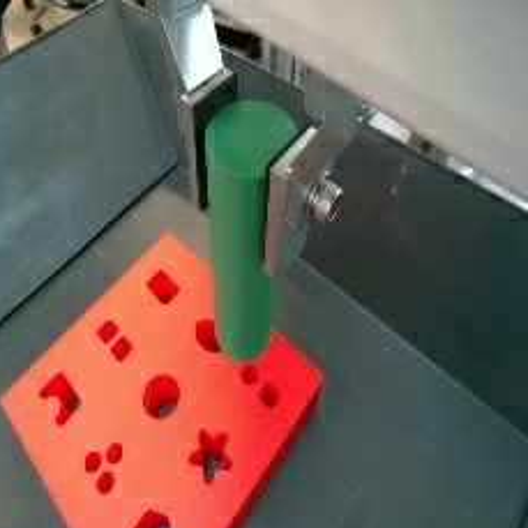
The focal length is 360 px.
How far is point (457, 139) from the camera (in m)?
0.064
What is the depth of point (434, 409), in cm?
37.7
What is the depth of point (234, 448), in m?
0.321
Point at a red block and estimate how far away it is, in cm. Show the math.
Position in the image: (137, 427)
Edge pixels: (65, 334), (244, 514)
Span in the image = √((244 - 65)² + (514 - 334)²) = 254 px
Real span ≈ 23.1 cm
Depth = focal length · real span / span in the image = 360 · 23.1 / 254 = 32.7 cm
